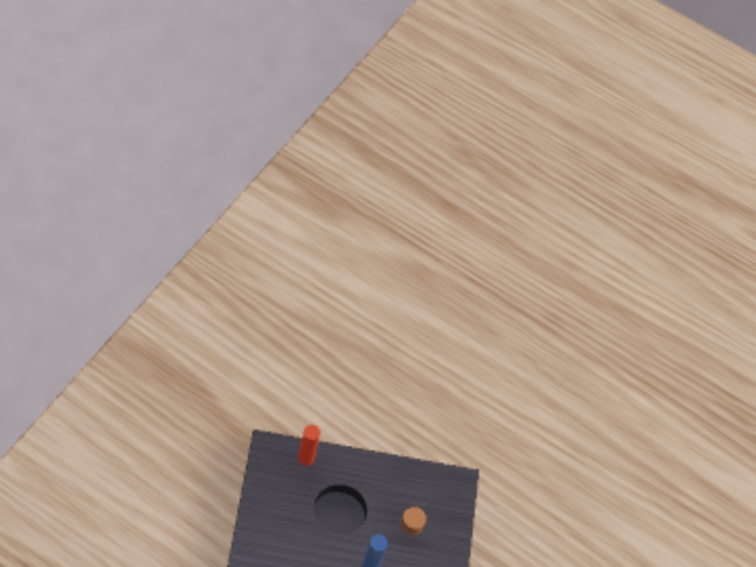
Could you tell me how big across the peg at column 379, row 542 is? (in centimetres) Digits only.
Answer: 0.9
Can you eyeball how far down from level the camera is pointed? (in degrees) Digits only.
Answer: 57
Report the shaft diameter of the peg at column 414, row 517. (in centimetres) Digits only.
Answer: 1.3
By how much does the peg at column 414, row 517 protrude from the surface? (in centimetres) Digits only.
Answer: 1.0
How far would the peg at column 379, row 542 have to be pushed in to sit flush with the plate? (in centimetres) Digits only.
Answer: 6.8
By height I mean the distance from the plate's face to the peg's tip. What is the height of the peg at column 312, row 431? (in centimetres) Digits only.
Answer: 3.5
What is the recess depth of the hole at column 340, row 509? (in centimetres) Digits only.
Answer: 1.1
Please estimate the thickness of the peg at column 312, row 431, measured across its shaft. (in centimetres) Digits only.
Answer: 0.9
